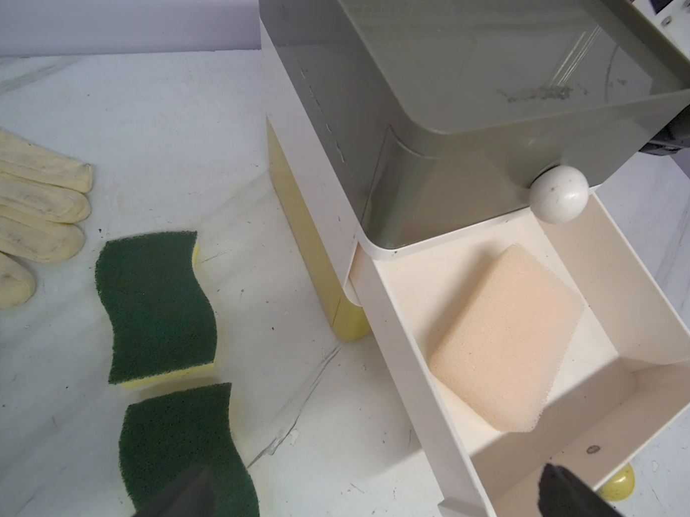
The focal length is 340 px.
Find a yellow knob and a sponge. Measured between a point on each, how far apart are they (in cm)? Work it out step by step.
Yellow knob: pixel (619, 484), depth ≈ 20.3 cm
Sponge: pixel (496, 358), depth ≈ 22.3 cm
Offset across the image ≈ 9.6 cm
Depth offset = 22.3 - 20.3 = 2.0 cm
Distance = √(offset across the image² + depth offset²) = √(9.6² + 2.0²) = 9.8 cm
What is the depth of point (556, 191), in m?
0.173
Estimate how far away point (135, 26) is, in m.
0.391
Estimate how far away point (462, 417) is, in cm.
22.9
